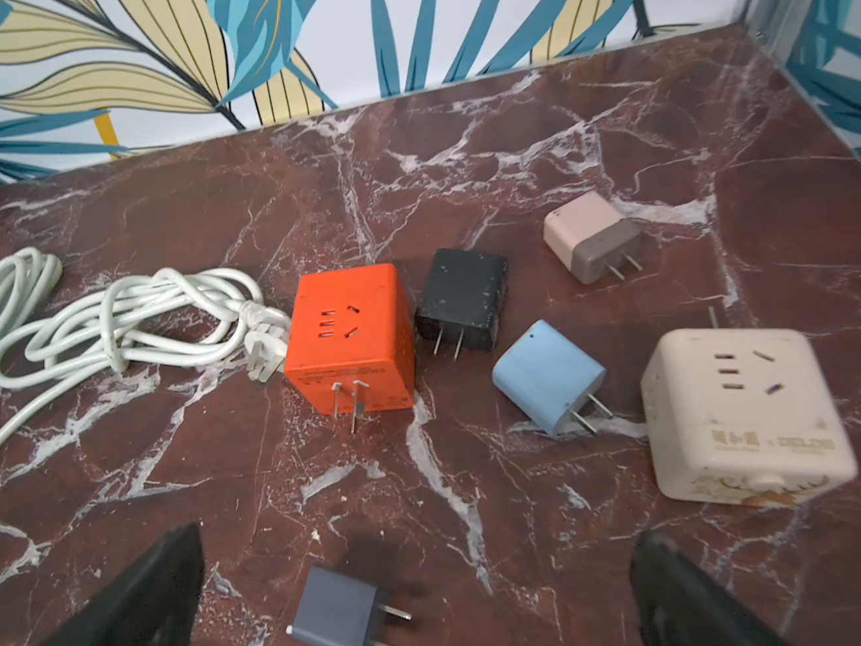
Suppose the blue plug near (547, 375) and the cream cube plug near (750, 440) swapped spots. In the image, which side of the cream cube plug near (750, 440) would the blue plug near (547, 375) then be on: right or left?
=> right
Sweeping your eyes across this photo in one direction, from which side, left or right, should you start so that the cream cube plug near (750, 440) is seen before the blue plug near (547, 375)?
=> right
Would someone who claims the pale cube socket near (592, 234) lies left of the image centre be mistaken?
=> yes
